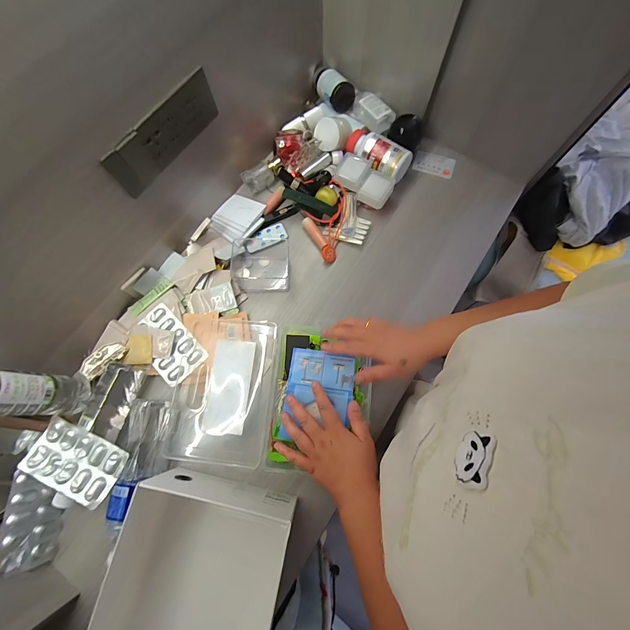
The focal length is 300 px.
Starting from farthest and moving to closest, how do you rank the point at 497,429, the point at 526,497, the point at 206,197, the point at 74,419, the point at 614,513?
the point at 206,197, the point at 74,419, the point at 497,429, the point at 526,497, the point at 614,513

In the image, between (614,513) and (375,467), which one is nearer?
(614,513)

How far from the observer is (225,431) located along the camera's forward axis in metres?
0.485

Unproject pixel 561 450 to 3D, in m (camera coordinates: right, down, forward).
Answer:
(0.151, 0.083, 0.187)

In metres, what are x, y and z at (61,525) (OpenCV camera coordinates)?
(-0.395, 0.328, 0.474)

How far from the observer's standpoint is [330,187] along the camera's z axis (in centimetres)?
60.6

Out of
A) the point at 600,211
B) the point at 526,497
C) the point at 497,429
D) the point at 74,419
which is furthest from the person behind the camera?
the point at 600,211

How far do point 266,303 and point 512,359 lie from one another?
1.411ft

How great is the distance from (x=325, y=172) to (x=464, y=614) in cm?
63.2

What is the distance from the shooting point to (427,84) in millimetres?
609

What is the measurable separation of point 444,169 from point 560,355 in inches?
22.34

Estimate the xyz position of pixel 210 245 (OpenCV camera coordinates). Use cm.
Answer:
(-19.9, -13.3, 57.9)

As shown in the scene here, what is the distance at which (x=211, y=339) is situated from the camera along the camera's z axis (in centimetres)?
53.8

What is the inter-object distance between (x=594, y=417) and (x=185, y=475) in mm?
492

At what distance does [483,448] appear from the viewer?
0.229m

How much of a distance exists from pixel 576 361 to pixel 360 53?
26.67 inches

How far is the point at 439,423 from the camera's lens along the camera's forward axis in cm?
29.6

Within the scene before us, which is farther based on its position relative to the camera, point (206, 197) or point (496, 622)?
point (206, 197)

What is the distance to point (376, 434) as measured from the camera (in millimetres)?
566

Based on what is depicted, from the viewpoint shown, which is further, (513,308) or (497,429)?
(513,308)

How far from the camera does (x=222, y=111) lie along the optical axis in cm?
61.8

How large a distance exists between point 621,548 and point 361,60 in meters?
0.775

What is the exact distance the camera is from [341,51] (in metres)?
0.607
